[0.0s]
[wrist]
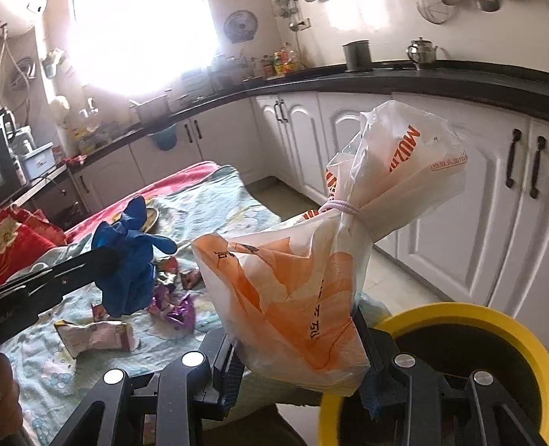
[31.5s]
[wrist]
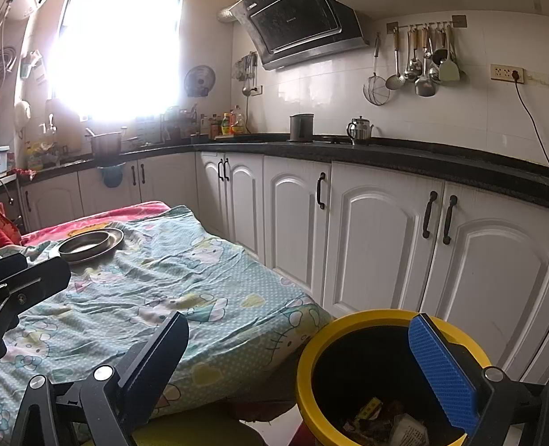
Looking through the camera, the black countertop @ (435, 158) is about 22.4 in away.
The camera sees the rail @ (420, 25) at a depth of 36.0 in.
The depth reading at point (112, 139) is 59.2 in.
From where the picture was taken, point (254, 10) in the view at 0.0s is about 71.1 in away.
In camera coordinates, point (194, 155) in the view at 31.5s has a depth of 71.6 in.
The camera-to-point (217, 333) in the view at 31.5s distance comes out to 11.6 in.
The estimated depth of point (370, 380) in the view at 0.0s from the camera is 2.6 in.
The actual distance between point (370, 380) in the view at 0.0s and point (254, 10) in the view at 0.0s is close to 101.2 in.
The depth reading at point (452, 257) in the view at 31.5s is 23.1 in.
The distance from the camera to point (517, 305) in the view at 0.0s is 17.7 in.
